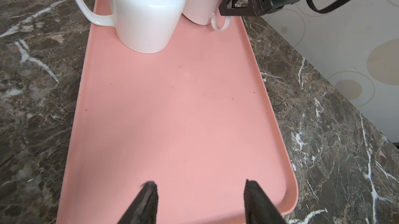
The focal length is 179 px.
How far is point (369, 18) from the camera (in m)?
0.382
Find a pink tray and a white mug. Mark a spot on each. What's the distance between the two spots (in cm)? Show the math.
Pink tray: pixel (182, 109), depth ≈ 24.5 cm
White mug: pixel (147, 10), depth ≈ 20.0 cm
Difference across the image ≈ 11.4 cm
Depth difference = 24.5 − 20.0 = 4.5 cm
Distance = √(difference across the image² + depth difference²) = √(11.4² + 4.5²) = 12.3 cm
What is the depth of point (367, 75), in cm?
43.1
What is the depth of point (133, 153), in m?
0.197
